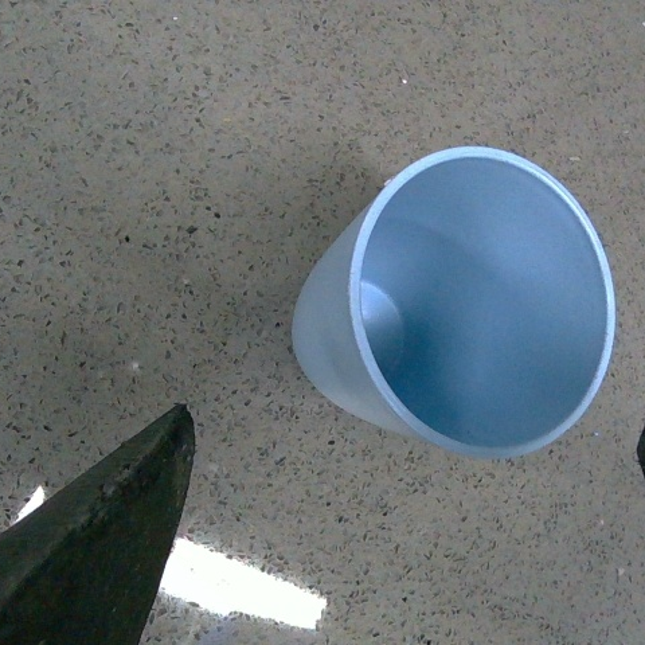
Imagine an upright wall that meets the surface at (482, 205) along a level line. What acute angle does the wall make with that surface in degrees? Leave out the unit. 1
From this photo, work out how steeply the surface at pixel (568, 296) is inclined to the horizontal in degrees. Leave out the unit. 85
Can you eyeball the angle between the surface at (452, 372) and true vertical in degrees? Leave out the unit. 5
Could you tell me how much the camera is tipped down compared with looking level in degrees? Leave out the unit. 70
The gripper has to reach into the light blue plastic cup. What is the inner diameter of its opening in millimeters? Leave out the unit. 72
